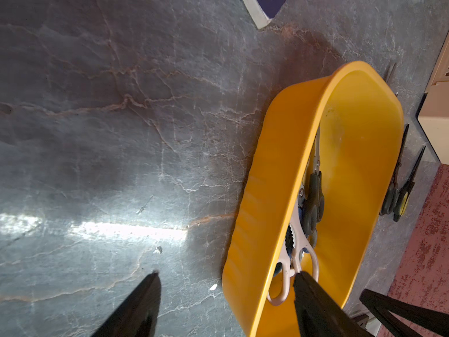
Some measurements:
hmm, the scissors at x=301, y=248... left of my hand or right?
right

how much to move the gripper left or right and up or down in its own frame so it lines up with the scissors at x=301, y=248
93 mm to the right, 102 mm down

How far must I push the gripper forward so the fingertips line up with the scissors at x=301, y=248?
approx. 114 mm

